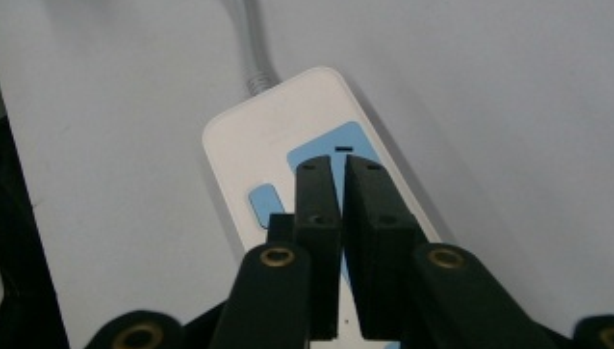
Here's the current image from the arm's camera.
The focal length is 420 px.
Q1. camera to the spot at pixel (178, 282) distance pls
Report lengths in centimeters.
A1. 20.0 cm

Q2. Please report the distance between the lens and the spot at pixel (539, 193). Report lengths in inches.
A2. 7.4 in

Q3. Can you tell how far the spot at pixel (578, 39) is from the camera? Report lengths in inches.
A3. 8.1 in

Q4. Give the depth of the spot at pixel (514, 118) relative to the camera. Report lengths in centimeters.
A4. 19.9 cm

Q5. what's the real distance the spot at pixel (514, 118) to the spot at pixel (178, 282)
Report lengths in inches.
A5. 7.0 in

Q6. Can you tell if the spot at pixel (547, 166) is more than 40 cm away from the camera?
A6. no

